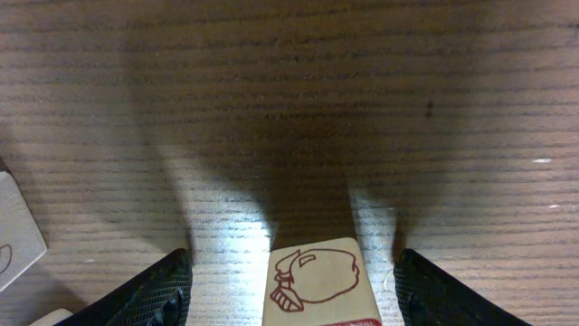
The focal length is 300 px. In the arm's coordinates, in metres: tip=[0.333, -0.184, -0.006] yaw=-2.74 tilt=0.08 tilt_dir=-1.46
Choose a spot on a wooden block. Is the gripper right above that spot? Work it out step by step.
Wooden block: at (318, 289)
Spot straight below the gripper: (288, 267)
Gap right in the picture ≈ 0.008 m
Gap up in the picture ≈ 0.008 m (as if seen from straight overhead; perspective puts the point's pixel below the landing spot)
Picture right, in the arm's axes = (cos(yaw), sin(yaw)) = (cos(-2.74), sin(-2.74)) = (-0.920, -0.391)
Picture up, in the arm's axes = (-sin(yaw), cos(yaw)) = (0.391, -0.920)
Move = gap right × picture right + gap up × picture up = 0.008 × (-0.920, -0.391) + 0.008 × (0.391, -0.920) = (-0.004, -0.010) m
Target = tip + move = (0.333, -0.184) + (-0.004, -0.010) = (0.329, -0.194) m
Length of the move = √((-0.004)² + (-0.010)²) = 0.011 m
Lined up (within 0.02 m)? 0.011 < 0.02, so yes
